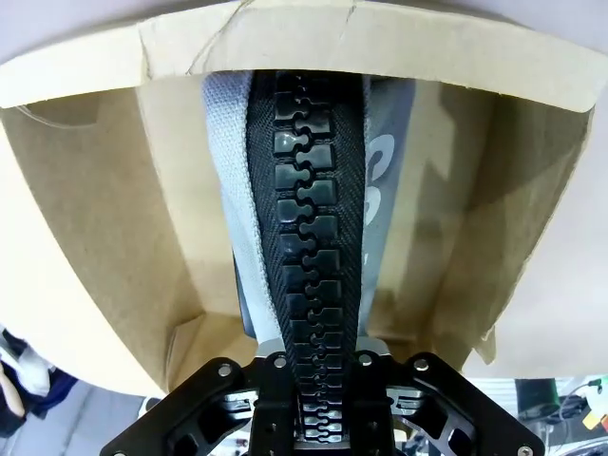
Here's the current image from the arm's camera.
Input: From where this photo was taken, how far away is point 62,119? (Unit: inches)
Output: Somewhere near 4.6 inches.
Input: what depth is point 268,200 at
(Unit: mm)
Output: Its depth is about 75 millimetres.
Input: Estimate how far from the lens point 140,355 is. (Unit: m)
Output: It's about 0.194 metres away.
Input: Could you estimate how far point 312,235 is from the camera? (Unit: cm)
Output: Its depth is about 7.6 centimetres.
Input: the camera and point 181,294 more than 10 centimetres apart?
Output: yes
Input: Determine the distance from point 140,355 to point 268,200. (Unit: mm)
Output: Somewhere around 175 millimetres.
